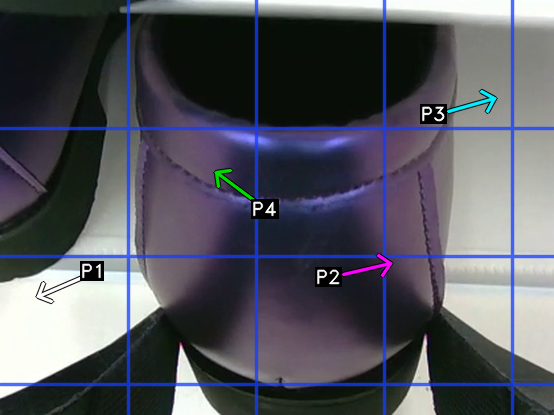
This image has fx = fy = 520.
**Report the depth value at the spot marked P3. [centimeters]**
24.0cm

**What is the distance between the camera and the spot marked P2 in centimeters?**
10.1cm

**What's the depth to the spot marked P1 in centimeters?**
22.4cm

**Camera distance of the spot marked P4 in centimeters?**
8.3cm

